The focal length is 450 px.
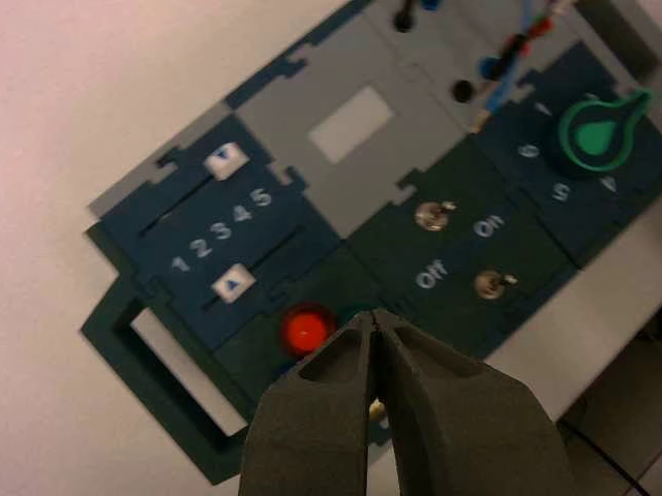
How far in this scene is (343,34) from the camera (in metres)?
0.273

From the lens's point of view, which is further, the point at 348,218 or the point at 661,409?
the point at 661,409

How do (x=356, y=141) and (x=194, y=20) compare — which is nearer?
(x=356, y=141)

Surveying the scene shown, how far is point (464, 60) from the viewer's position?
275mm

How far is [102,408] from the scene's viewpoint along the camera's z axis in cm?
33.9

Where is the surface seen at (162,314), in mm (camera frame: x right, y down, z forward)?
(-96, 38, 259)

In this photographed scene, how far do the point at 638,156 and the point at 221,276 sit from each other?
0.884 ft

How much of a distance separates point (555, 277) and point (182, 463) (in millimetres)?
299

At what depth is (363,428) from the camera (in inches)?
2.82

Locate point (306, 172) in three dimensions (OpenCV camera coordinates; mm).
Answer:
(-14, -45, 268)

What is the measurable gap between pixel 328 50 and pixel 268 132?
63mm

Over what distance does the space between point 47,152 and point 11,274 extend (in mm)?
95

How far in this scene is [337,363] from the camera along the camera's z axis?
0.097 meters

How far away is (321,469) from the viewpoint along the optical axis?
0.068m

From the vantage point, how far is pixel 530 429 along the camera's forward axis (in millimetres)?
70

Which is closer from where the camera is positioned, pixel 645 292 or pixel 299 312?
pixel 299 312

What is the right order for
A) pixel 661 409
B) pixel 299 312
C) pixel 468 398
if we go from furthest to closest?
pixel 661 409 → pixel 299 312 → pixel 468 398

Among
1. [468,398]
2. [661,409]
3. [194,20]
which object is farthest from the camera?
[661,409]

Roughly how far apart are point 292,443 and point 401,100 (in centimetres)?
24.1

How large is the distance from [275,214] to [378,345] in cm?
15.5

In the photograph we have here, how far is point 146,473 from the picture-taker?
1.112 ft

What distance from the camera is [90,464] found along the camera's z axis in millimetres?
336

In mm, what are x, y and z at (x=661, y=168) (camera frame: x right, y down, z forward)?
(211, -51, 277)
